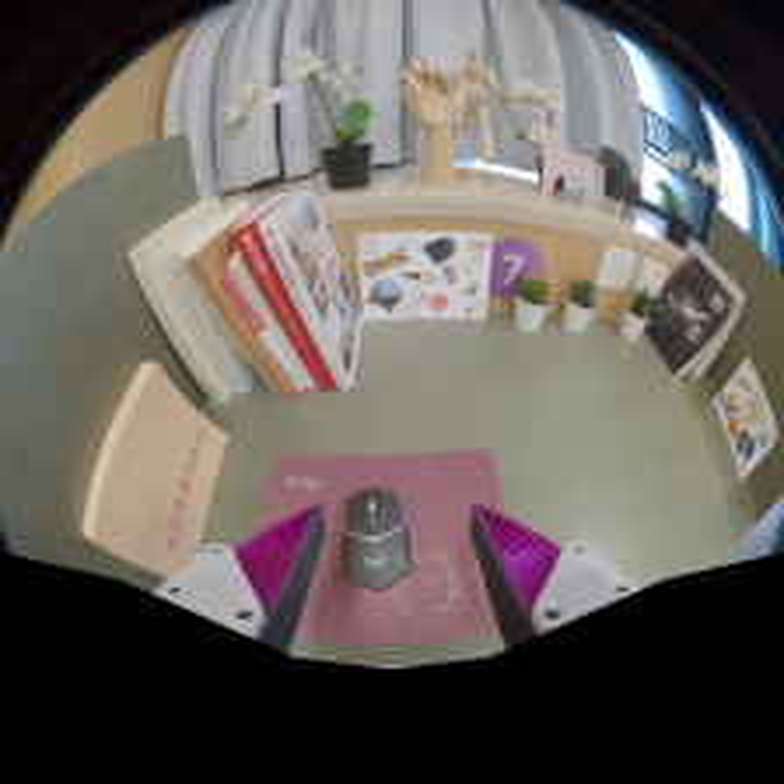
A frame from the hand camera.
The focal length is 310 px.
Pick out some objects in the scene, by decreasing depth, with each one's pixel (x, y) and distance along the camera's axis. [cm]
small potted plant: [582, 299]; 44.9 cm
small potted plant: [533, 292]; 44.8 cm
small potted plant: [635, 316]; 43.9 cm
white book: [239, 376]; 40.4 cm
white book: [271, 334]; 34.3 cm
white book: [180, 236]; 27.5 cm
black computer mouse: [376, 544]; 25.7 cm
red book: [246, 236]; 24.5 cm
maroon mouse pad: [446, 596]; 24.2 cm

